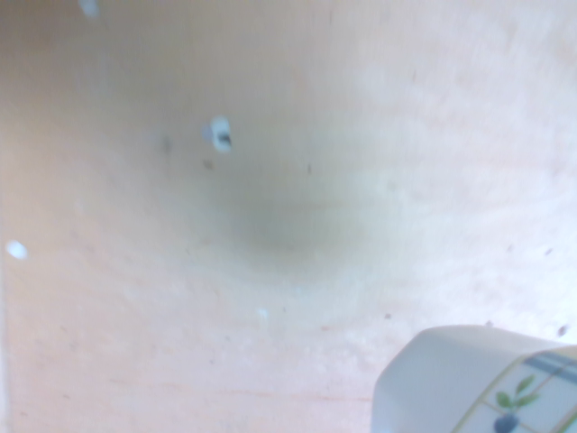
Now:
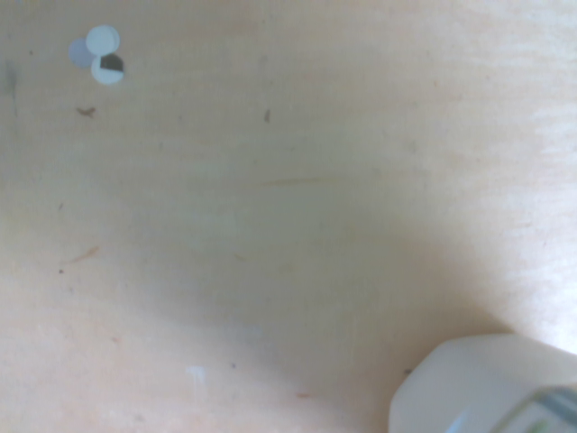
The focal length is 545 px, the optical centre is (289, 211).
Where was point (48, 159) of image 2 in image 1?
[185, 189]
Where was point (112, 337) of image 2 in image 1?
[216, 292]
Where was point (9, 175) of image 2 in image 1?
[162, 198]
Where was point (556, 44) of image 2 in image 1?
[475, 133]
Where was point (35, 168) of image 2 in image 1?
[177, 194]
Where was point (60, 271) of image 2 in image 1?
[188, 253]
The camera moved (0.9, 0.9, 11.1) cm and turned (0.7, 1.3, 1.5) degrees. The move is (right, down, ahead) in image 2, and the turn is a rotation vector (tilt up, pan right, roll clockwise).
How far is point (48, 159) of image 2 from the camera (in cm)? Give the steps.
Match in image 1: (185, 189)
Lens distortion: small
Without the rotation = (185, 189) rotated by (-0.7, -1.3, -1.5) degrees = (172, 198)
Disparity in x = 172 - 48 = 124 px
Pixels from centre = 172 - 289 = -117 px
Depth = (focal length * move right - pixels from centre * move ahead) / disparity = (545 * 0.9 - (-117) * 11.1) / 124 = (490.5 - (-1298.7)) / 124 = 1789.2 / 124 = 14.4 cm
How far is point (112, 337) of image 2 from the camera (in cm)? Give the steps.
Match in image 1: (216, 292)
Lens distortion: small
Without the rotation = (216, 292) rotated by (-0.7, -1.3, -1.5) degrees = (205, 301)
Disparity in x = 205 - 112 = 93 px
Pixels from centre = 205 - 289 = -84 px
Depth = (focal length * move right - pixels from centre * move ahead) / disparity = (545 * 0.9 - (-84) * 11.1) / 93 = (490.5 - (-932.4)) / 93 = 1422.9 / 93 = 15.3 cm
